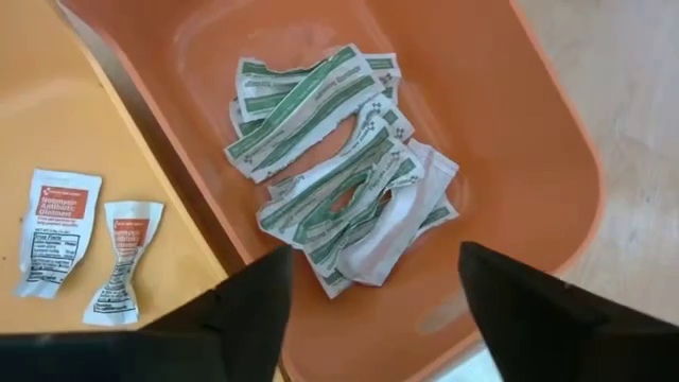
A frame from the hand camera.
With respect to the white packet at (65, 191), the green strip at (366, 81) is positioned to the right in the frame.
Measured against the green strip at (366, 81), the orange bin at (486, 109) falls to the right in the image.
Looking at the image, the green strip at (366, 81) is positioned relative to the white packet at (65, 191) in this vertical direction: up.
Along the image's vertical axis, the white packet at (65, 191) is displaced from the orange bin at (486, 109) in this direction: down.
Which way the orange bin at (486, 109) moves to reach the green-and-white bandage strip at (341, 85), left or right in the image: left.
Sliding the white packet at (65, 191) over to the green-and-white bandage strip at (341, 85) would move it in the image in this vertical direction: up.
